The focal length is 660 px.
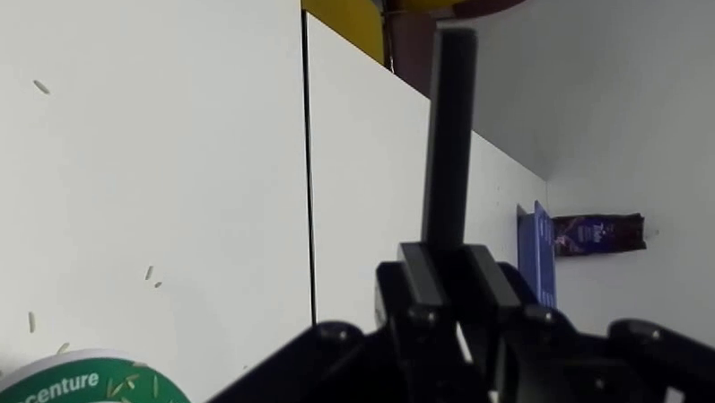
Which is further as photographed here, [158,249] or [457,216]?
[158,249]

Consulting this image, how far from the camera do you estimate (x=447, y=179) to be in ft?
0.538

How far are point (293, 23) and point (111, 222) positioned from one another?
0.784ft

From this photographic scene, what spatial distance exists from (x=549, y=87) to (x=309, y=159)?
1433 millimetres

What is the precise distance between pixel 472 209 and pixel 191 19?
0.646 meters

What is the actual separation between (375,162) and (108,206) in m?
0.343

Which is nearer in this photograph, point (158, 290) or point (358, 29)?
point (158, 290)

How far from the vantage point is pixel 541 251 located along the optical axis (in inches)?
52.52

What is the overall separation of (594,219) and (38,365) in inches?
62.92

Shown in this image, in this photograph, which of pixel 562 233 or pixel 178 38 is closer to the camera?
pixel 178 38

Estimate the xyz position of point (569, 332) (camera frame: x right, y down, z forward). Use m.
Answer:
(0.040, 0.025, 0.125)

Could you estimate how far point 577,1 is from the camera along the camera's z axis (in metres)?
1.803

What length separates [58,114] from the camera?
0.945ft

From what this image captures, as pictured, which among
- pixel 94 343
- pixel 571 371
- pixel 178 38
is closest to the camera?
pixel 571 371

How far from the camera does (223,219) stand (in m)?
0.398

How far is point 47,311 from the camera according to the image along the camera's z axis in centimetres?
27.6

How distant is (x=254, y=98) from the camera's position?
0.438 meters

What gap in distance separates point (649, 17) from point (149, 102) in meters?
1.669

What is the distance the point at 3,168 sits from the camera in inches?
10.27

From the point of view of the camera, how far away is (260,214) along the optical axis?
0.437 m

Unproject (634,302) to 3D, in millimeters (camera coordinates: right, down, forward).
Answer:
(679, 248, 1619)

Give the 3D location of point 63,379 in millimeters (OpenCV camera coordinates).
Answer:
(-102, 61, 221)

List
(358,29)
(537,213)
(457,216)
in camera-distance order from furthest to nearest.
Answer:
(537,213)
(358,29)
(457,216)
